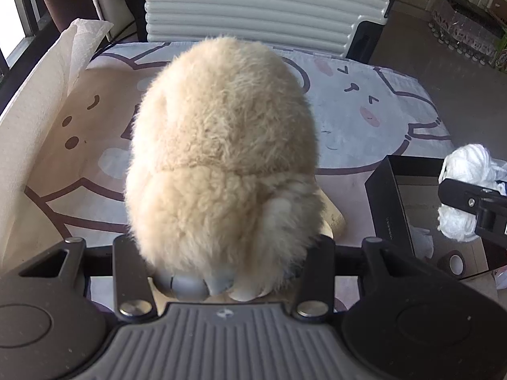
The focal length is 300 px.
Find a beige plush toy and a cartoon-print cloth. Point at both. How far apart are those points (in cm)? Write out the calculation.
Beige plush toy: at (225, 205), depth ≈ 8.7 cm
Cartoon-print cloth: at (370, 112), depth ≈ 50.1 cm
Gap across the image ≈ 28.2 cm
Depth gap = 50.1 - 8.7 = 41.4 cm
Total distance = sqrt(gap across the image^2 + depth gap^2) = sqrt(28.2^2 + 41.4^2) = 50.1 cm
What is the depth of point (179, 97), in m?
0.098
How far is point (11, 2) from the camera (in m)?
0.432
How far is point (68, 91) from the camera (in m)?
0.489
